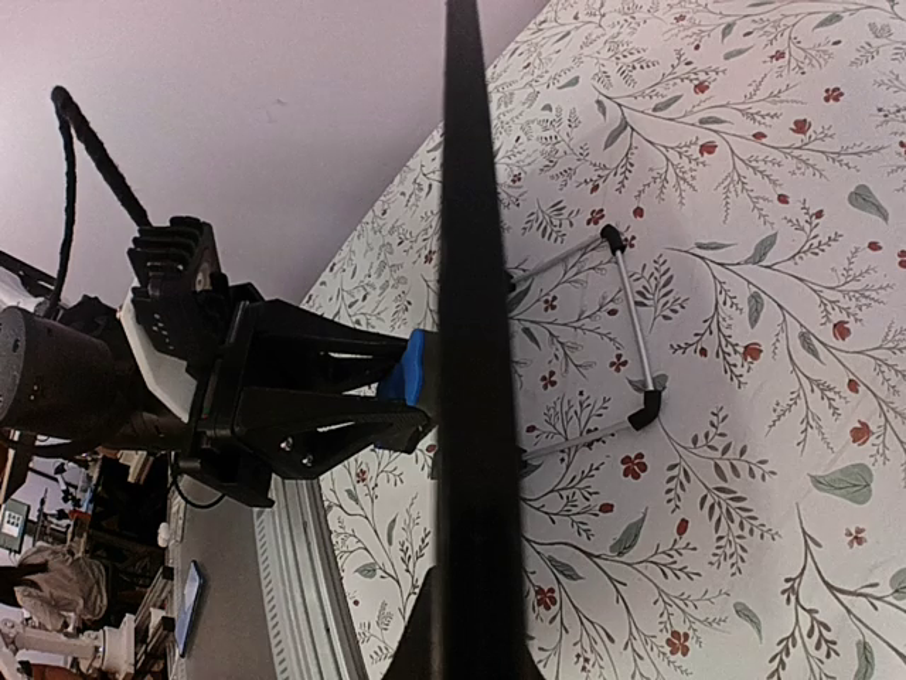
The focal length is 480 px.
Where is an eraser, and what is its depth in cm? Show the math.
Position in the image: (411, 371)
Opposite edges: (406, 403), (433, 331)
Apparent size = sqrt((433 - 406)**2 + (403 - 331)**2) = 77 px
Actual size ~ 3.3 cm
Depth = focal length * actual size / apparent size = 480 * 3.3 / 77 = 20.6 cm
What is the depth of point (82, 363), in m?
0.19
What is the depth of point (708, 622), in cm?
18.7
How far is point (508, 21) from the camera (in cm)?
64.8
